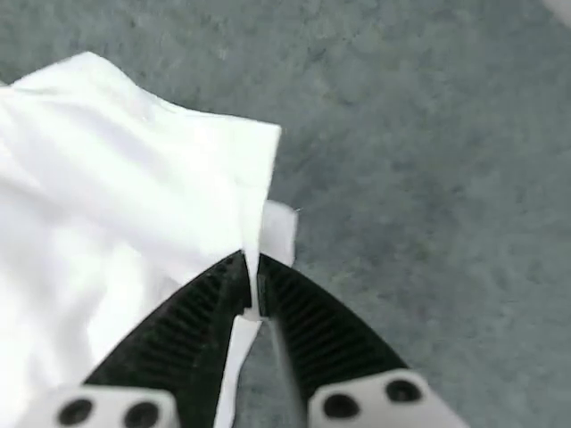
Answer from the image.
depth of the point at <305, 132>
Options: 0.145 m | 0.242 m
Answer: 0.242 m
Could you estimate how far the point at <358, 66> is from the camera?
Options: 0.252 m | 0.535 m | 1.133 m
Answer: 0.252 m
From this vantage point, how far off is the point at <475, 169>?
Options: 0.504 m | 0.287 m | 0.093 m | 0.163 m
Answer: 0.287 m
Measure the point at <475, 169> to the point at <358, 66>, straight line.
Options: 0.028 m | 0.113 m | 0.045 m | 0.071 m
Answer: 0.113 m
What depth does the camera see the point at <523, 224> at?
Options: 0.095 m | 0.206 m | 0.303 m | 0.139 m
Answer: 0.303 m
Which is at a greater distance from the camera, the point at <500, 359> or the point at <16, 334>?
Options: the point at <500, 359> | the point at <16, 334>
Answer: the point at <500, 359>
How far is the point at <297, 283> from me, looking through this camera?
Options: 0.118 m | 0.074 m
Answer: 0.118 m
